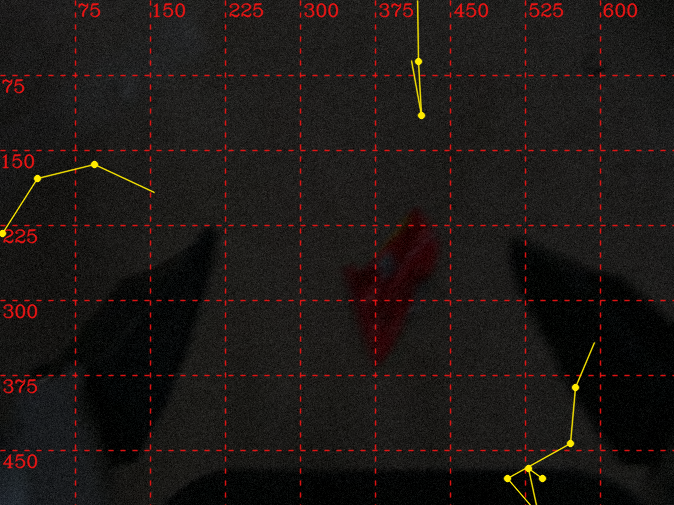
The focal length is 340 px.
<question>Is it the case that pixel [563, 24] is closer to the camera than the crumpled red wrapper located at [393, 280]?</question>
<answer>No.</answer>
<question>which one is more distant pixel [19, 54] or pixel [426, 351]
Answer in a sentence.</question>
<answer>I'd go with pixel [19, 54].</answer>
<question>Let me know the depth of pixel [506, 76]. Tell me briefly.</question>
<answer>Approximately 290 mm.</answer>
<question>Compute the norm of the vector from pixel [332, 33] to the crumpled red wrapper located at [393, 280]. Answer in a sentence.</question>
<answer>It's about 178 mm.</answer>
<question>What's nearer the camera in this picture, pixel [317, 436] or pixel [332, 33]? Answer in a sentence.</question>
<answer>That's pixel [317, 436].</answer>
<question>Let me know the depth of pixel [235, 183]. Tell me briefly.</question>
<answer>Depth: 280 mm.</answer>
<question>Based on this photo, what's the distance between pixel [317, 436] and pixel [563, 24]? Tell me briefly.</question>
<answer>Close to 334 mm.</answer>
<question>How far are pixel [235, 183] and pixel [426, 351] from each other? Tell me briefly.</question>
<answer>Roughly 179 mm.</answer>
